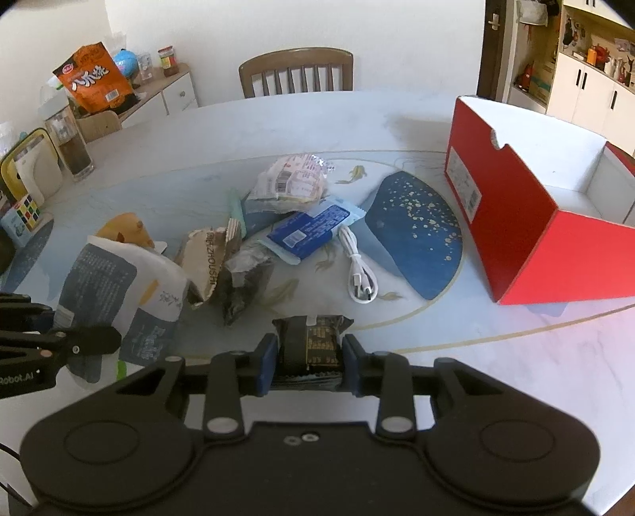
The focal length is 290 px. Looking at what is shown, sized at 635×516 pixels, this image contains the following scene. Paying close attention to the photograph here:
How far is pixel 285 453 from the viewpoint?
0.049 meters

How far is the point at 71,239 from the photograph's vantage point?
0.333m

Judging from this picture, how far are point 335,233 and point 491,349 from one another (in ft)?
0.565

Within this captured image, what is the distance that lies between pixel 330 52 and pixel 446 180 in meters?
0.953

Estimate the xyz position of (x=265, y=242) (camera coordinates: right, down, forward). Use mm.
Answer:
(-42, -26, 269)

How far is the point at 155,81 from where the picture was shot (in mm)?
924

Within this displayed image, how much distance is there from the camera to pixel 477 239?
25.8 centimetres

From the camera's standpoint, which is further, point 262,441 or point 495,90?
point 495,90

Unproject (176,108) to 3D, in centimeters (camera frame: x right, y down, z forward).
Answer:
(-52.1, -62.8, 93.0)

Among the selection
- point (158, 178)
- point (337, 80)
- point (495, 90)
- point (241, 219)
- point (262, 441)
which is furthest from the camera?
point (495, 90)

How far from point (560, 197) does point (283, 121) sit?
472 millimetres

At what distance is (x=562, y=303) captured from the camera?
208 mm

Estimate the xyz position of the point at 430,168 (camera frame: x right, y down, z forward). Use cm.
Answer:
(15.9, -13.7, 35.4)

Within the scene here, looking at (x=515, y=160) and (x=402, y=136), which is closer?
(x=515, y=160)

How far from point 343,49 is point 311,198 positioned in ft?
3.596

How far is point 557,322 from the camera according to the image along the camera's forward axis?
19.8cm

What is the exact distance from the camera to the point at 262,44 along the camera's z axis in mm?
938

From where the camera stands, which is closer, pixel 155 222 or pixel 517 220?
pixel 517 220

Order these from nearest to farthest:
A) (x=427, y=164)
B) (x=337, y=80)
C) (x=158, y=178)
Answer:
(x=427, y=164), (x=158, y=178), (x=337, y=80)

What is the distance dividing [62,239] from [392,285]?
46.9 centimetres

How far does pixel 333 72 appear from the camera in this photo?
102.5 centimetres

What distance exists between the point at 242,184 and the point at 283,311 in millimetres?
198

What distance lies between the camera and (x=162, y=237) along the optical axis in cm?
30.7
